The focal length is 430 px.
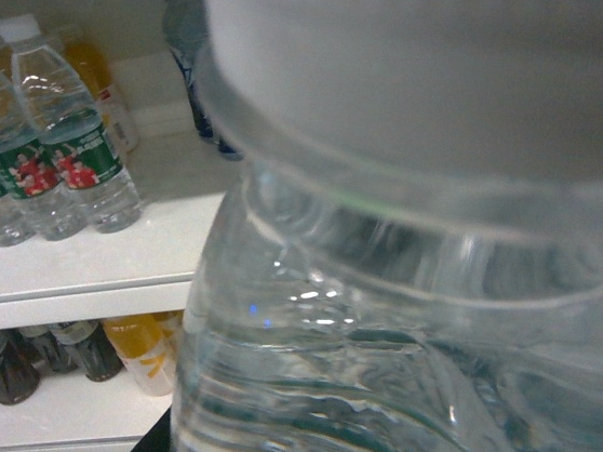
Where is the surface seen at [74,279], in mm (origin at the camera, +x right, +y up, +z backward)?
(-233, -55, -440)

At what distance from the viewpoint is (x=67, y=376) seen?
2.375 ft

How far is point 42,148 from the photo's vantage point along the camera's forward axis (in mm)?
450

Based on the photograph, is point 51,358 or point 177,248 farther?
point 51,358

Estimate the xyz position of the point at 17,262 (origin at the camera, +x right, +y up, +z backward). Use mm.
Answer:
(-318, -41, -480)

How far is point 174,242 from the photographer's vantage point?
460 millimetres

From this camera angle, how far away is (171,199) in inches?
20.99

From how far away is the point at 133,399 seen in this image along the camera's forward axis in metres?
0.666

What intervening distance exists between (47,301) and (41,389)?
392 mm

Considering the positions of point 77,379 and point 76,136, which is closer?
point 76,136

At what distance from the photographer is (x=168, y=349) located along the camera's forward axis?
0.631m

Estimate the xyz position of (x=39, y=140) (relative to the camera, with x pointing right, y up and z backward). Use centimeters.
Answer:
(-26.2, 8.6, -42.7)

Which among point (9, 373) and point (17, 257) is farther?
point (9, 373)

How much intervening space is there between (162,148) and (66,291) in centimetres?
28.9

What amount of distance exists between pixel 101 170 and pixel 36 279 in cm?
13.4

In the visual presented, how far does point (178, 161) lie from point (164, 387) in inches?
13.28

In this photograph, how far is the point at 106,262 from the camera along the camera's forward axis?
453 mm

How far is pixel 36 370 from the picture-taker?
725 millimetres

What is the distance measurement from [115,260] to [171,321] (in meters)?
0.210

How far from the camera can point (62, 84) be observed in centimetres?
40.8

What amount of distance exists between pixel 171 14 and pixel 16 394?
0.631 meters
